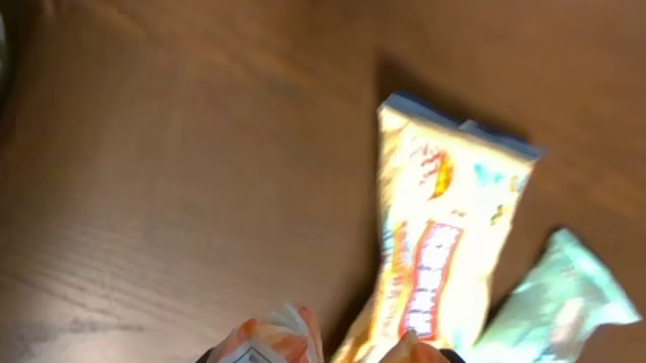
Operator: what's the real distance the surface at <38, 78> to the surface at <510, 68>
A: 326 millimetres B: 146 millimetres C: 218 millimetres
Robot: A
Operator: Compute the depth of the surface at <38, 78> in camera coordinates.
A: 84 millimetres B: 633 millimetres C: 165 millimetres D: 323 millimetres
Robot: D
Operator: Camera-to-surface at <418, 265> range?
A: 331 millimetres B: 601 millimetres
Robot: A
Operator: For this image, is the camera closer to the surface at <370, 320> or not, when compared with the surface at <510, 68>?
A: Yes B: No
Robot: A
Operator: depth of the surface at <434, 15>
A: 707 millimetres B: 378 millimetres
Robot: B
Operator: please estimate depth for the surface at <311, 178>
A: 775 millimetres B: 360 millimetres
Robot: B
